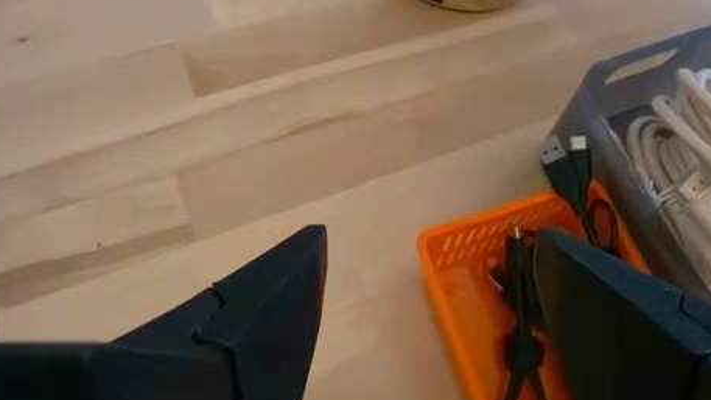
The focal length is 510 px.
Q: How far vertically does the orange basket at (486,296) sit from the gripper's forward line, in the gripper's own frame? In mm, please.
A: down: 122
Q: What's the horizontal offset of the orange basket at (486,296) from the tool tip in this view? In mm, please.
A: right: 50
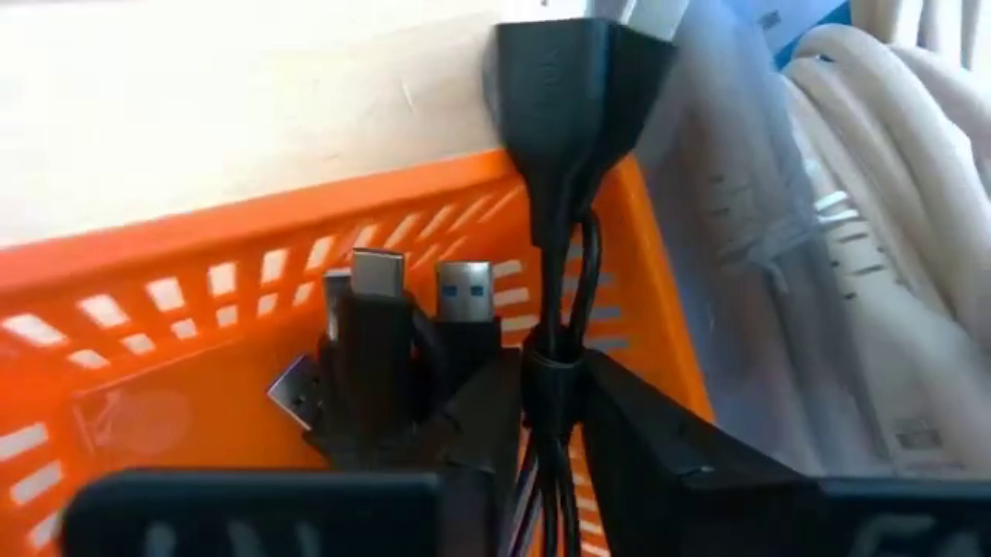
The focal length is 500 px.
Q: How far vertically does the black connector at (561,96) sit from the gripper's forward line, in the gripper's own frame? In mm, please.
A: up: 56
